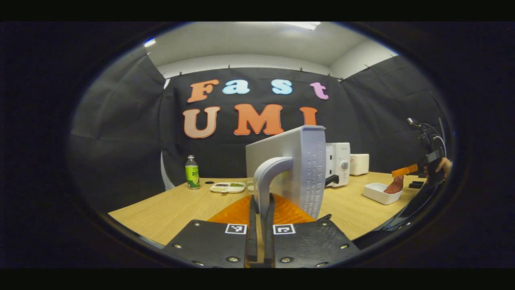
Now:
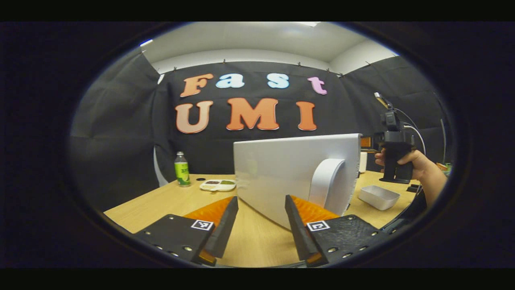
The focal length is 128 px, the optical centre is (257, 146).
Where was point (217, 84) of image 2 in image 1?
[223, 90]
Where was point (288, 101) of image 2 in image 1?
[292, 107]
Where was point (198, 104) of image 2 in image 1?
[205, 109]
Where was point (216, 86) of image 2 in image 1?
[222, 92]
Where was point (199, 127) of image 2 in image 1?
[207, 132]
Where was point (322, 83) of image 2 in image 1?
[323, 88]
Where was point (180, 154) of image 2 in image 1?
[190, 157]
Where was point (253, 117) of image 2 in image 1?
[259, 123]
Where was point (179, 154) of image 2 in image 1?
[190, 157]
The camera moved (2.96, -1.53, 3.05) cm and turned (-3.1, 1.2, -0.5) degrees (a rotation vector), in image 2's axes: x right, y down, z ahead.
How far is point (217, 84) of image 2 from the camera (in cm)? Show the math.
Same point in image 1: (223, 90)
Lens distortion: too large to triangulate
Estimated depth ≈ 96.2 cm
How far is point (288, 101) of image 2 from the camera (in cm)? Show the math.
Same point in image 1: (292, 107)
Lens distortion: too large to triangulate
Estimated depth ≈ 101.6 cm
